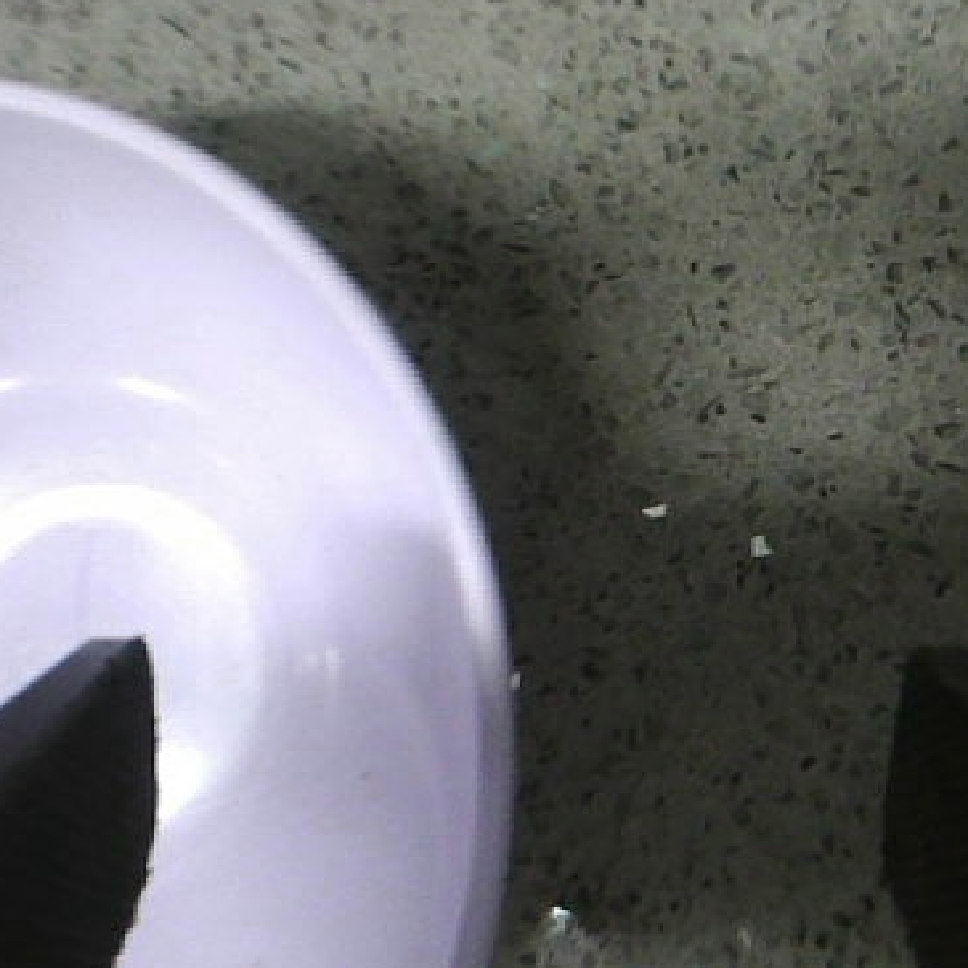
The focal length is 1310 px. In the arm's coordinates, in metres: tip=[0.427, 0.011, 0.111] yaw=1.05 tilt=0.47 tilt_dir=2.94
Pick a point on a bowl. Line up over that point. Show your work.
Bowl: pixel (38, 393)
Spot straight below the gripper: (536, 741)
Offset right in the picture: about -0.073 m
Offset up in the picture: about 0.035 m
Picture right, in the arm's axes = (cos(yaw), sin(yaw)) = (cos(1.05), sin(1.05)) = (0.498, 0.867)
Picture up, in the arm's axes = (-sin(yaw), cos(yaw)) = (-0.867, 0.498)
Move = offset right * picture right + offset up * picture up = -0.073 * (0.498, 0.867) + 0.035 * (-0.867, 0.498) = (-0.067, -0.046) m
Target = tip + move = (0.427, 0.011) + (-0.067, -0.046) = (0.360, -0.035) m
Length of the move = sqrt((-0.067)^2 + (-0.046)^2) = 0.081 m
Lined up before moving (within 0.02 m)? 0.081 >= 0.02, so no
